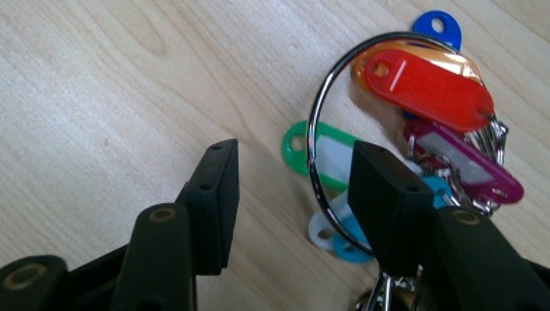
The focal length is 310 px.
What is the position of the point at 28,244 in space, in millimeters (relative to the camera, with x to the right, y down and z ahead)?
(-93, 34, 114)

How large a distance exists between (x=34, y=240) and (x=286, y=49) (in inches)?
4.80

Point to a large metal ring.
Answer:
[314, 118]

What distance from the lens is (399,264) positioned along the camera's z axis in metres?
0.076

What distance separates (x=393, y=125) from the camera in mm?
127

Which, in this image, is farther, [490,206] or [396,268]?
[490,206]

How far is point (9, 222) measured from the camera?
11.3cm

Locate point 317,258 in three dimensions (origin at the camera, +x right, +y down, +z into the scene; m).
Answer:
(0.017, 0.042, 0.125)

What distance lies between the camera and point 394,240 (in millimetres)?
74

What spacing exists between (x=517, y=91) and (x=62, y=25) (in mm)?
187

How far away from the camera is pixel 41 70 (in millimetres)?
112

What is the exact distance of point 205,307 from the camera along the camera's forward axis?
0.121m

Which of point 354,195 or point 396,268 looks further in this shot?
point 354,195

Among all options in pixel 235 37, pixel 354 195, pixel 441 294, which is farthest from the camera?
pixel 235 37

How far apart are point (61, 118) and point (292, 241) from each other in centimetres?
10.1

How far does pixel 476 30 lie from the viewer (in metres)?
0.130

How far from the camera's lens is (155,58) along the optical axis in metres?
0.116

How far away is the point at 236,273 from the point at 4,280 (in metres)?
0.082
